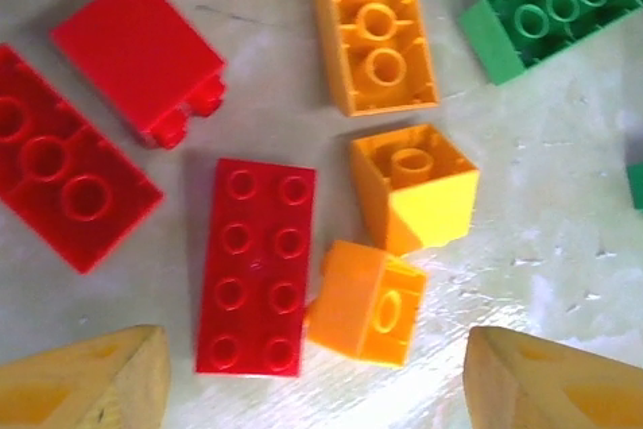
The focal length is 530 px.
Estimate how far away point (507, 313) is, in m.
0.20
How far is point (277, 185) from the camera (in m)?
0.17
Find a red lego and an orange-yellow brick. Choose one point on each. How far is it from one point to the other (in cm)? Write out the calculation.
Red lego: pixel (0, 119), depth ≈ 15.1 cm
Orange-yellow brick: pixel (361, 315), depth ≈ 15.0 cm
Gap in the image plane ≈ 11.8 cm
Depth gap = 15.1 - 15.0 = 0.1 cm
Distance = √(gap in the image plane² + depth gap²) = √(11.8² + 0.1²) = 11.8 cm
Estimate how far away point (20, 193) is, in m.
0.15
